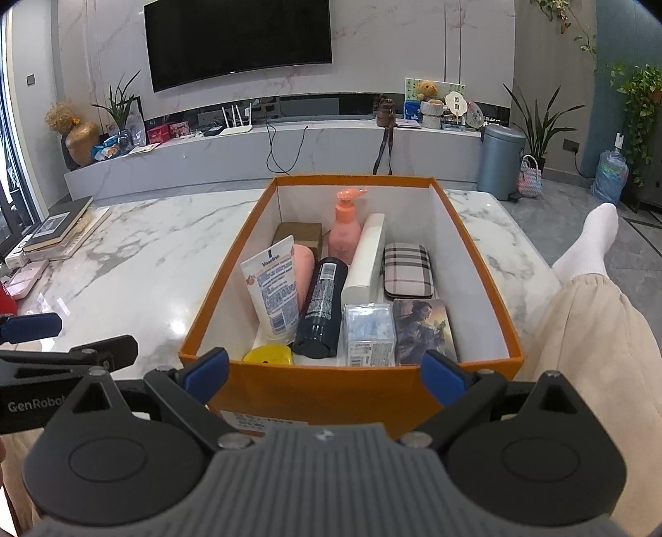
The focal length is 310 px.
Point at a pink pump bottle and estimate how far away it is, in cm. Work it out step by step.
Location: (346, 230)
Edge pixels: (333, 222), (361, 227)
Size in pixels = sqrt((361 - 333)^2 + (227 - 222)^2) = 28 px
Real size: about 3.6 cm
Distance from the camera = focal length * real size / size in pixels = 310 * 3.6 / 28 = 39.9 cm
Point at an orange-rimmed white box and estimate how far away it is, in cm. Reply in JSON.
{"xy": [258, 394], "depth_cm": 18.8}
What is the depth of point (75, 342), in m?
0.323
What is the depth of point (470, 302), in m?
0.253
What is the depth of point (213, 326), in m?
0.216
